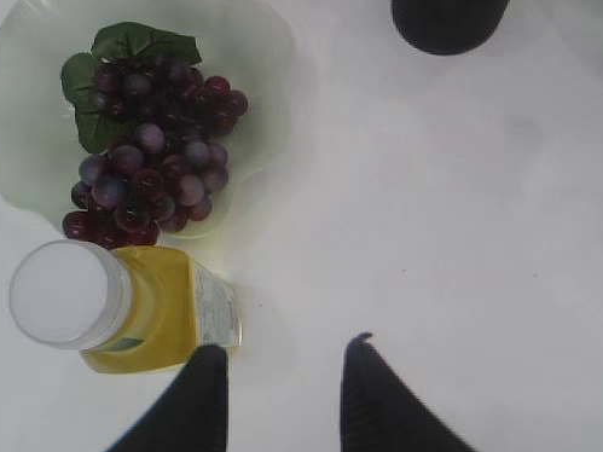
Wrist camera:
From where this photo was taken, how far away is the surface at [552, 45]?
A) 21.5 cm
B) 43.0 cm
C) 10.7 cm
B)
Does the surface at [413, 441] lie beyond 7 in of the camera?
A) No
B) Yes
A)
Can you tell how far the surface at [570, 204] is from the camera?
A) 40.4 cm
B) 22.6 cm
A)
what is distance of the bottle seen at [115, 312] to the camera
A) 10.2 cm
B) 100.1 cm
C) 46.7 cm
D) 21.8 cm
D)
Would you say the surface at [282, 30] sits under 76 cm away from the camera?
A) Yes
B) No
A)
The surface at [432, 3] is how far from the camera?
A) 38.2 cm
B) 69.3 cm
A)
